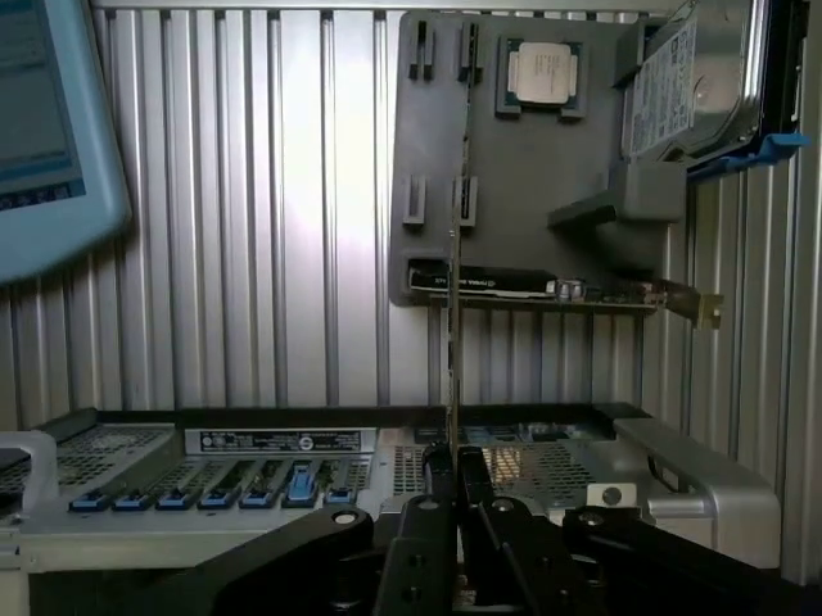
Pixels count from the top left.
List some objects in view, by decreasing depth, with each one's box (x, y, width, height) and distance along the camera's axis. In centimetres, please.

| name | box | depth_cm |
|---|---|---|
| computer processor chip | [509, 42, 68, 63] | 35.5 |
| light blue monitor | [0, 0, 130, 285] | 33.6 |
| silver hard drive | [623, 0, 182, 168] | 25.3 |

